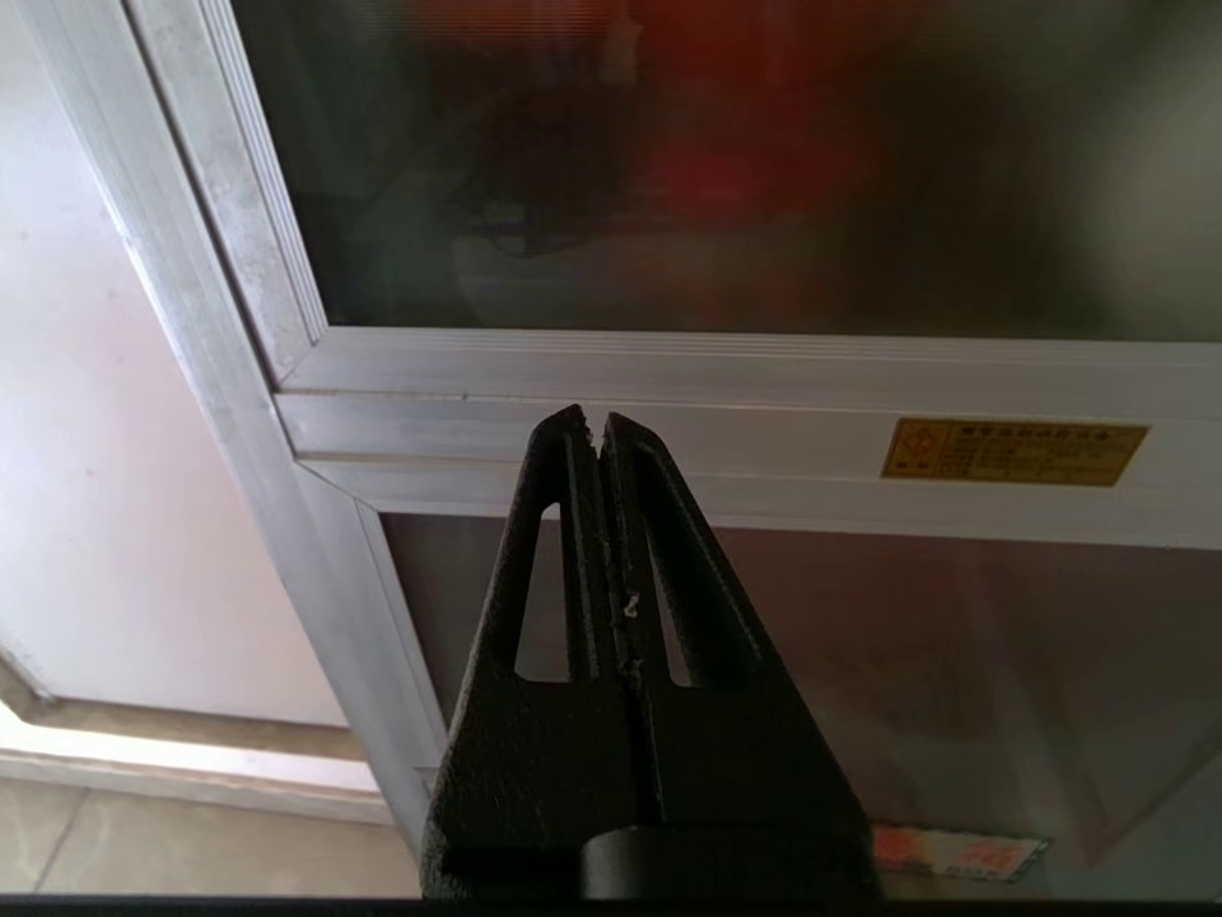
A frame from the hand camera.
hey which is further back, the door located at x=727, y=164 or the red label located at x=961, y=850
red label
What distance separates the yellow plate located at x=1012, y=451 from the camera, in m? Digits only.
0.312
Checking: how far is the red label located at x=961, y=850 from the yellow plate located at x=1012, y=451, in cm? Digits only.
40.7
